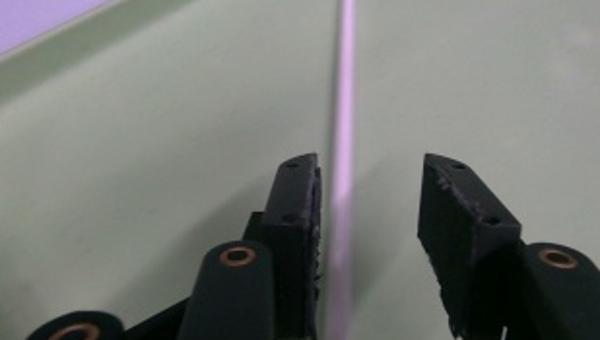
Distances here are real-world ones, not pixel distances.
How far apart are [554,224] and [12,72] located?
0.591 feet

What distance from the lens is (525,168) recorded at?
144mm

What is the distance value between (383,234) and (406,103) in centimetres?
5.1

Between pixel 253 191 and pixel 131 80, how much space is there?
5.8 centimetres

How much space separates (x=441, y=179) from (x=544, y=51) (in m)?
0.123

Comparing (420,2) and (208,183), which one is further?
(420,2)

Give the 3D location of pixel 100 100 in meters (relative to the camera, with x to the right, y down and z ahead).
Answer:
(-0.065, -0.023, 0.142)

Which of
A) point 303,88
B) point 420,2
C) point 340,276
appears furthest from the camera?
point 420,2

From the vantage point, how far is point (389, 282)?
0.124 m

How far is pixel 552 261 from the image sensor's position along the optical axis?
6.8 centimetres

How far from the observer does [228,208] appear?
0.130 meters

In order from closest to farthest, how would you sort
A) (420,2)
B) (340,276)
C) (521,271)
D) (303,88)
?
(521,271) < (340,276) < (303,88) < (420,2)

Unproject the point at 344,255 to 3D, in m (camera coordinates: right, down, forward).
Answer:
(0.014, 0.026, 0.126)

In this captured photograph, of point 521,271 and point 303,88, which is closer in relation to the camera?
point 521,271

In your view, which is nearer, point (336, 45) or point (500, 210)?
point (500, 210)

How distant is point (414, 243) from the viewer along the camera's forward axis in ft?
0.424

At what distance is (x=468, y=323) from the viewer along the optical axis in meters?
0.075

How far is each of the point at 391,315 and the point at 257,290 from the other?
0.070m

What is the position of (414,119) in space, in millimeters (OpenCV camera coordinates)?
(42, -18, 150)

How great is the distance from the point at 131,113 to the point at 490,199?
0.113 metres

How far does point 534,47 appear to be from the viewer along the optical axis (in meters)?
0.171

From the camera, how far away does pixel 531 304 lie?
0.062 m

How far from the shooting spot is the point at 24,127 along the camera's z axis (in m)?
0.136
